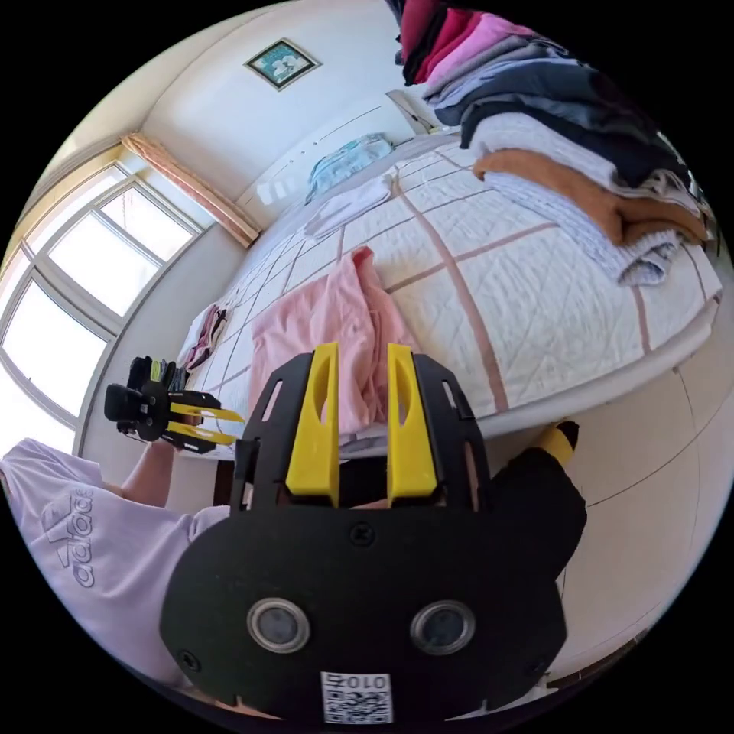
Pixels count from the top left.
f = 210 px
Input: Between the point at (371,285) and the point at (313,254), which is at greater depth? Tell me briefly.
Output: That would be the point at (313,254).
Input: Please tell me whether the point at (267,193) or the point at (474,347) is farther from the camera. Tell me briefly.
Output: The point at (267,193) lies farther out.
Input: How far does the camera sit from the point at (299,455) (mm)? Tell me briefly.
Output: It's about 67 mm away.
Input: The point at (290,213) — depth (mm)? Tell me briefly.
Output: Looks like 1302 mm.
